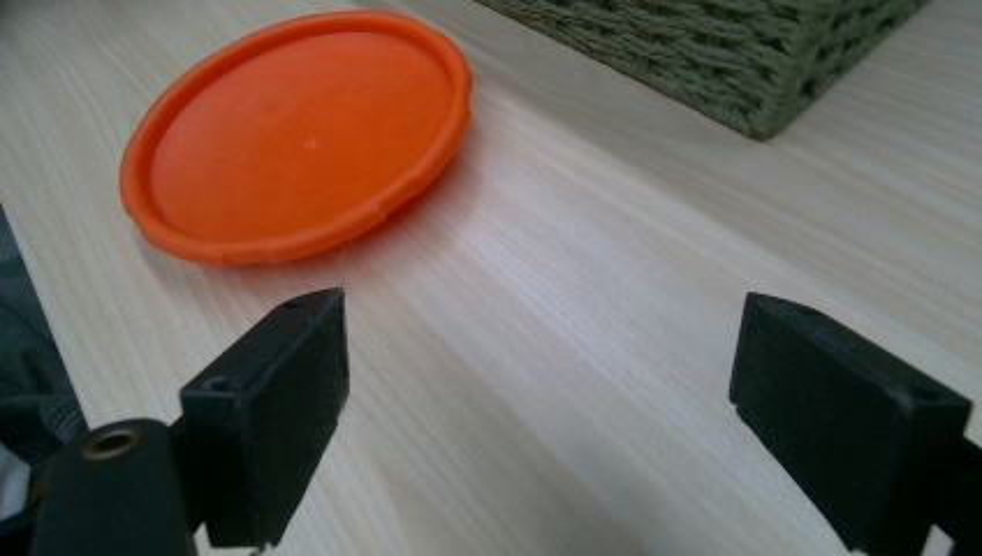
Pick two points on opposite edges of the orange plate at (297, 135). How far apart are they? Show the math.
Actual span ~ 14.5 cm
Edges: (135, 218), (461, 56)
Span in the image = sqrt((461 - 135)**2 + (218 - 56)**2) = 364 px
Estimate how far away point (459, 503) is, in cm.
14.2
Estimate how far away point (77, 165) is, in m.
0.25
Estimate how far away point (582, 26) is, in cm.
23.1
